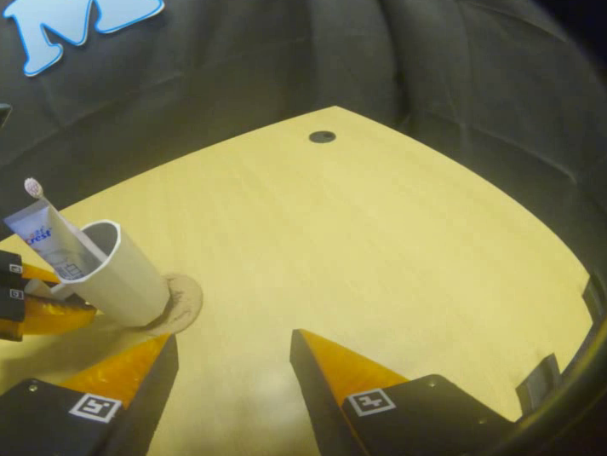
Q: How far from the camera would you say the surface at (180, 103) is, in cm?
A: 49.4 cm
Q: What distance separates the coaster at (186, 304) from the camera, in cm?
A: 26.4 cm
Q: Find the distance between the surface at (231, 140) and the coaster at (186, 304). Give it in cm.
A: 45.1 cm
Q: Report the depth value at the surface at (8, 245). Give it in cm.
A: 34.3 cm
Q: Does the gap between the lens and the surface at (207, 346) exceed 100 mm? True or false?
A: True
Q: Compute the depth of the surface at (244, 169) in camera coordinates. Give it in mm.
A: 467 mm
